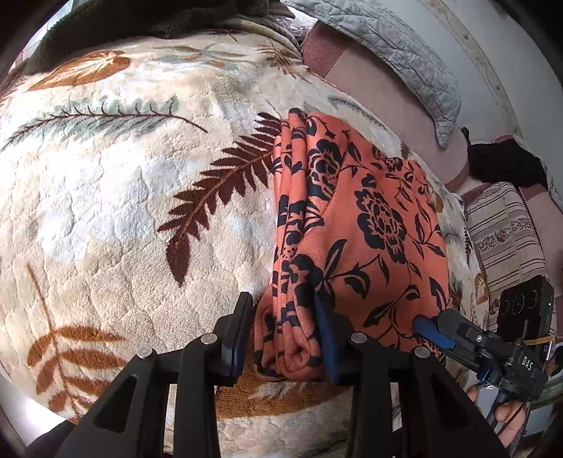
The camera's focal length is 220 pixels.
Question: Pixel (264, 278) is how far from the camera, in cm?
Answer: ~14.7 cm

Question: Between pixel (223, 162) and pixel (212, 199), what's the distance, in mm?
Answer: ~36 mm

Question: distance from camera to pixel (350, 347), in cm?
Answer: ~7.5 cm

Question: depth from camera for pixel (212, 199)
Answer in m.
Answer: ~0.145 m

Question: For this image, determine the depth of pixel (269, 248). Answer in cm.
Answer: ~15.9 cm

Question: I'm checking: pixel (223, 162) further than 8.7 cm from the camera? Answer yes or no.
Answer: Yes

